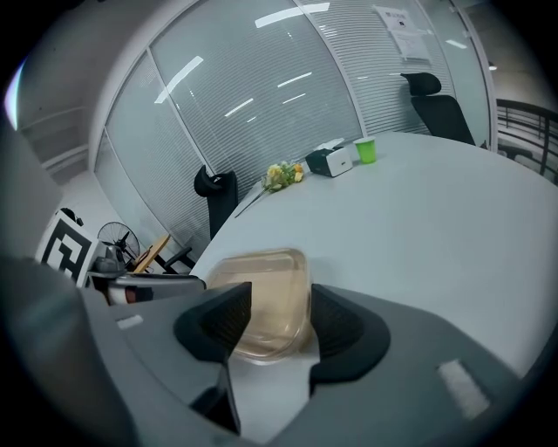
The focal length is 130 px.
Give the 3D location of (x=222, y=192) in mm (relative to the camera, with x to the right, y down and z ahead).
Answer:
(-330, -167, 700)

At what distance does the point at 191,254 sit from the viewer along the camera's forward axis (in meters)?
1.52

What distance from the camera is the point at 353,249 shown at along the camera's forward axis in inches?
6.41

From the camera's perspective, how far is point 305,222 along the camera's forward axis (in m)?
0.26

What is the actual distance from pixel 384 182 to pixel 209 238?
1474 millimetres

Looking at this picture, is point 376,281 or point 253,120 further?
point 253,120

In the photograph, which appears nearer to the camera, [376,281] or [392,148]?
[376,281]

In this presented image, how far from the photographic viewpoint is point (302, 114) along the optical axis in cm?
65.1

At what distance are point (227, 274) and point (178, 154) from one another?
3.871 ft

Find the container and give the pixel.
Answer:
[261,292]

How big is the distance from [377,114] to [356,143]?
59.7cm

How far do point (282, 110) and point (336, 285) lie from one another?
0.90 m

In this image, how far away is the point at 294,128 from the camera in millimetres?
703

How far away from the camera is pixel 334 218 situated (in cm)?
23.1

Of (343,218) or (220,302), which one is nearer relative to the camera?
(220,302)

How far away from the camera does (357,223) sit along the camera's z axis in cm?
19.5

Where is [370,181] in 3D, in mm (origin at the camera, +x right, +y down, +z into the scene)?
(214, -97, 271)

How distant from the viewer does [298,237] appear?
0.772 feet
